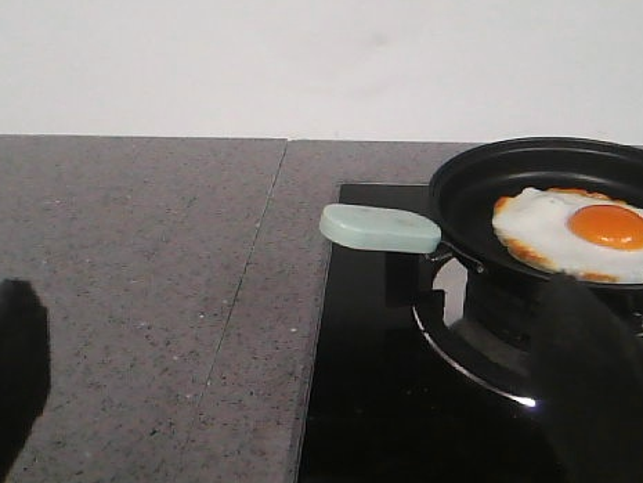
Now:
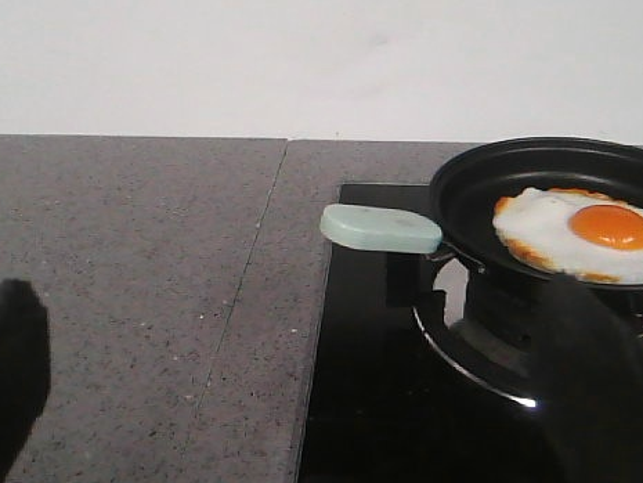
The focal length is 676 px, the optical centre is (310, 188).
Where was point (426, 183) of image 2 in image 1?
[425, 183]
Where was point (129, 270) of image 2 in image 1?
[129, 270]
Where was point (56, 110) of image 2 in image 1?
[56, 110]
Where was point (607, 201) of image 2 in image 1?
[606, 201]
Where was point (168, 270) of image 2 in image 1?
[168, 270]
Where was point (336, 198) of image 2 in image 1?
[336, 198]
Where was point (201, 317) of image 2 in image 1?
[200, 317]
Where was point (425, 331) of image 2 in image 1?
[424, 331]
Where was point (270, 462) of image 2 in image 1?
[270, 462]
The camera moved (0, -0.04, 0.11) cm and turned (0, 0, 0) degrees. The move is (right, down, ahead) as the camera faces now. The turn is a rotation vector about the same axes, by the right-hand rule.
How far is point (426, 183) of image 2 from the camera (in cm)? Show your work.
Match in image 1: (425, 183)
Lens distortion: small
Without the rotation = (425, 183) rotated by (0, 0, 0) degrees = (425, 183)
Shift in x = 425 - 426 = -1 px, too small to triangulate
Estimated depth ~ 60.4 cm
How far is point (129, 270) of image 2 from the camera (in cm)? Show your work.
Match in image 1: (129, 270)
Lens distortion: small
Without the rotation = (129, 270) rotated by (0, 0, 0) degrees = (129, 270)
Shift in x = 129 - 129 = 0 px, too small to triangulate
Estimated depth ~ 49.9 cm
